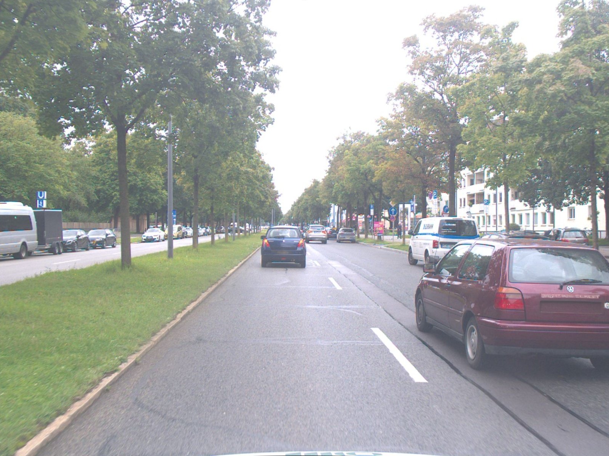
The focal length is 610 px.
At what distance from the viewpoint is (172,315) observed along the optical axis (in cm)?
937

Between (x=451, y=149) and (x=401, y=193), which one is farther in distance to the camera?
(x=401, y=193)

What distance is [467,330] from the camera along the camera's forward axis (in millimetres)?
7080

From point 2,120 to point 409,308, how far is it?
6826cm

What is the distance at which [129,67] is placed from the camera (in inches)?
484

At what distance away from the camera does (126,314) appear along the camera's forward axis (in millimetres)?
8919

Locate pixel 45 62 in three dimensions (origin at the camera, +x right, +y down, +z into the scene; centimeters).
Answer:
(-353, -216, 836)

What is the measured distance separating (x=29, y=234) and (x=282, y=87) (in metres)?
21.4

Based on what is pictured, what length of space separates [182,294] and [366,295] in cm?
442

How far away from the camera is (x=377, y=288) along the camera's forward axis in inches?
617

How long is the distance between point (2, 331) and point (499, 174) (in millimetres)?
19611

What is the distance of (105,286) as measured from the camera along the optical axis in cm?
1313

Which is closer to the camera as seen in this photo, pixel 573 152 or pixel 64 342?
pixel 64 342

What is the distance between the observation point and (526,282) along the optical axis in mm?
5911

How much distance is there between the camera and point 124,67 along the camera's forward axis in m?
12.4

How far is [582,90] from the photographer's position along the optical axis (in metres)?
17.4

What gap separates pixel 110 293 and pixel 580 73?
11.6m

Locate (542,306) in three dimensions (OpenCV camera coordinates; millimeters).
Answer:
(2178, 688, 5644)

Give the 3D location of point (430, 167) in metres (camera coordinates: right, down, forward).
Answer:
(7.47, -3.41, 36.47)

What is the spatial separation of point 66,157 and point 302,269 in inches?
2500

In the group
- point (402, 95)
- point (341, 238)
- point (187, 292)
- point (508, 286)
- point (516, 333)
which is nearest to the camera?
point (516, 333)

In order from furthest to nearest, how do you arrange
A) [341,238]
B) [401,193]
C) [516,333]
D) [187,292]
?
1. [341,238]
2. [401,193]
3. [187,292]
4. [516,333]

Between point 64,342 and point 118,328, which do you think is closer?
point 64,342
